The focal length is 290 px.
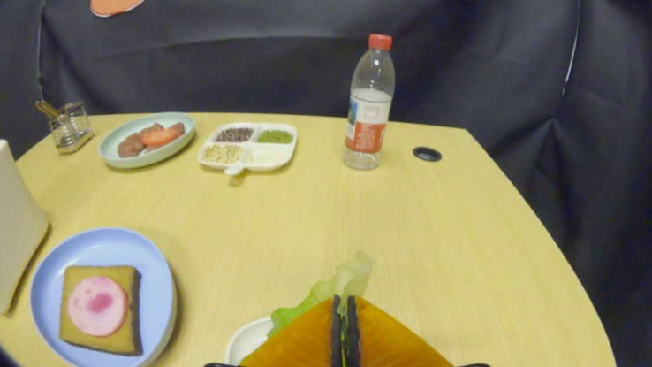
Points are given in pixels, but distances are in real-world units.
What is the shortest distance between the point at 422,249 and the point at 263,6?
0.715 metres

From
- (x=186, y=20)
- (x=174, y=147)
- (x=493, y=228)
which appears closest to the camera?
(x=493, y=228)

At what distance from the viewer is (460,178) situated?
444mm

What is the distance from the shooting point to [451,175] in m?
0.452

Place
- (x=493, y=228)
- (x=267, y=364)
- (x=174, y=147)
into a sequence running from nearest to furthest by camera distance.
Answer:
1. (x=267, y=364)
2. (x=493, y=228)
3. (x=174, y=147)

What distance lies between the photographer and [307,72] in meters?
0.687

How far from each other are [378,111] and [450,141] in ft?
0.828

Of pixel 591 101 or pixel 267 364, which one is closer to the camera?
pixel 267 364

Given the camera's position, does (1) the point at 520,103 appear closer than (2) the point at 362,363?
No

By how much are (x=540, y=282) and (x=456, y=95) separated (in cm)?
62.5

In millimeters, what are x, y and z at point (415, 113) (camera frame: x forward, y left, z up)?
(755, -250, 227)

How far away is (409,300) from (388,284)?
0.098ft

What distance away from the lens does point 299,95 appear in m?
0.723

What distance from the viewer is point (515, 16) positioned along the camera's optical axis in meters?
0.501

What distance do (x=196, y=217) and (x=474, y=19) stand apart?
0.803 meters

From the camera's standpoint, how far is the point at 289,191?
405mm

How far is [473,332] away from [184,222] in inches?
14.19

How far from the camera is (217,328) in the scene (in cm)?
21.3

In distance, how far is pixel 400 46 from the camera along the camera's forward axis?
0.636 metres

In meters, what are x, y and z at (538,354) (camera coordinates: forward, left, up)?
(0.170, -0.205, -0.203)

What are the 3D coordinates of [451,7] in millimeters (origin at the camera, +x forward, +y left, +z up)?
(542, -309, 522)

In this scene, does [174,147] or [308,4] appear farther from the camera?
[308,4]

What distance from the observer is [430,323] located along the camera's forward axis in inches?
8.96
